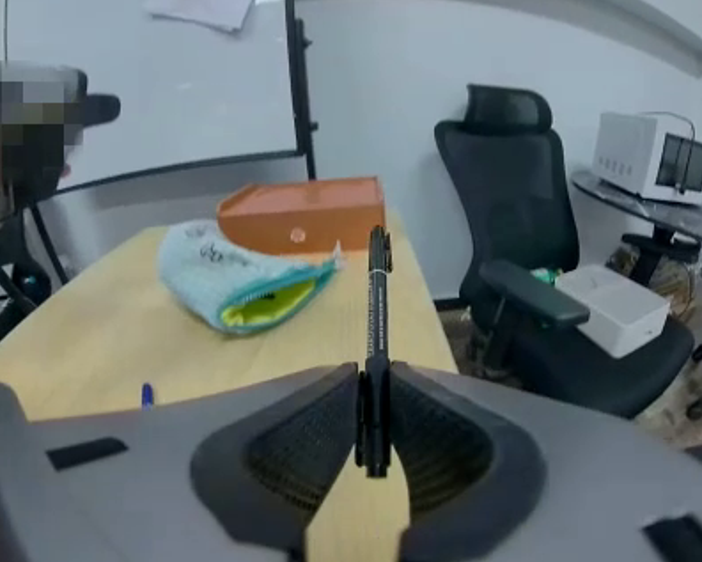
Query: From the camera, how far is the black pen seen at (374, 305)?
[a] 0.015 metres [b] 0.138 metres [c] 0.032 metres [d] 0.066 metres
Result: b
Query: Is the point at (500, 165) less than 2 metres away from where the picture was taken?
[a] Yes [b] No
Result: a
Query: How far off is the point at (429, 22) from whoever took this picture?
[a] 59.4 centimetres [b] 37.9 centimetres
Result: a
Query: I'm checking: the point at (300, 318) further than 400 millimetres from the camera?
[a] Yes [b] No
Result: b
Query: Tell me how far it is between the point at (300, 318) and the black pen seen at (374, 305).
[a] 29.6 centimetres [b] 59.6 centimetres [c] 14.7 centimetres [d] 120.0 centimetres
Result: c
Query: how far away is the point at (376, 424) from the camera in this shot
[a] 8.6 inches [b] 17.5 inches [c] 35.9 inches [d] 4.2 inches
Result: d
